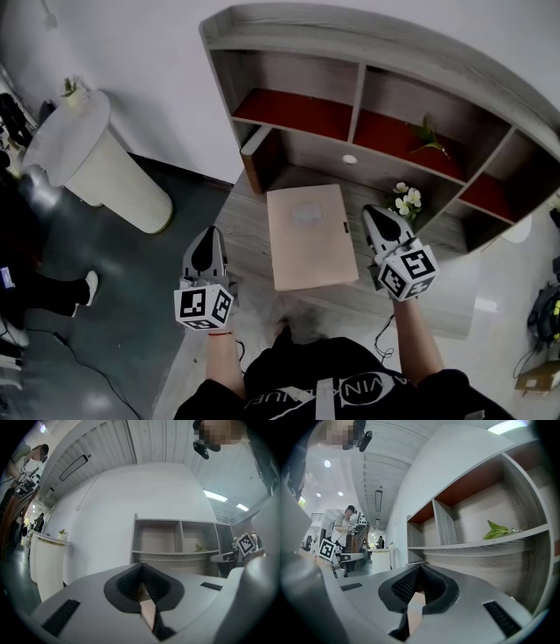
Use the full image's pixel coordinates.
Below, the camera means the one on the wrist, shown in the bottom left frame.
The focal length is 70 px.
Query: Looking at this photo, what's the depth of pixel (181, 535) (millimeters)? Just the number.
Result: 370
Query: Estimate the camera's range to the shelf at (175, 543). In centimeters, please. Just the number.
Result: 46.1
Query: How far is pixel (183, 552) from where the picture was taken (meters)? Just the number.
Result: 0.336
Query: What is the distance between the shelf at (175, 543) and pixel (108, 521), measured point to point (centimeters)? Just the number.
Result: 66.1
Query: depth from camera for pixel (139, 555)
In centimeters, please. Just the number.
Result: 47.6
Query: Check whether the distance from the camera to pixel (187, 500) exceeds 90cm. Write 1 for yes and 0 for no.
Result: 0
